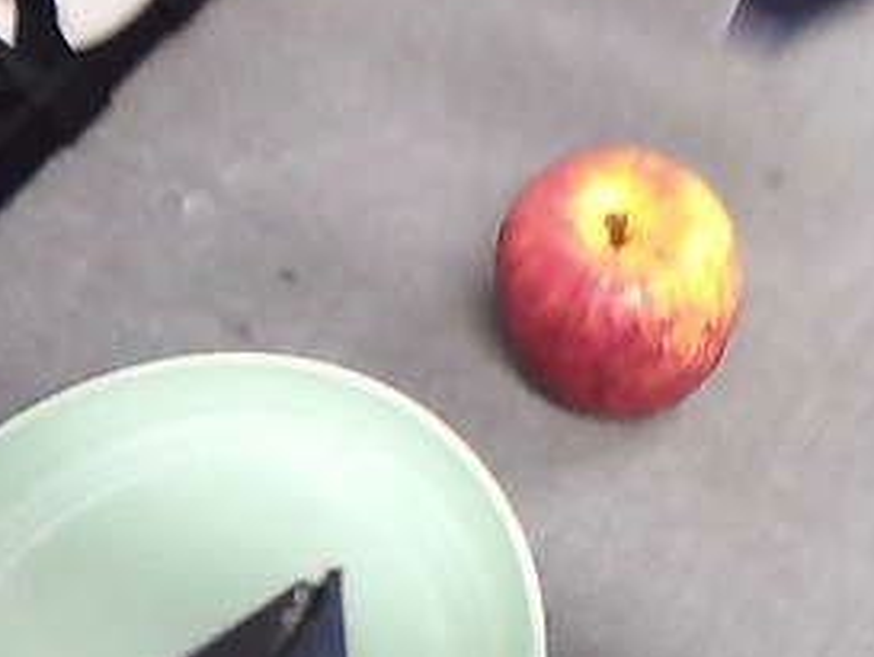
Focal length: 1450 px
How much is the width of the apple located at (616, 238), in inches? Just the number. 2.7
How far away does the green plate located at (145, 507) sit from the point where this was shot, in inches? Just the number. 17.2
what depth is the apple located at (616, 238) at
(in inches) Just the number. 16.0
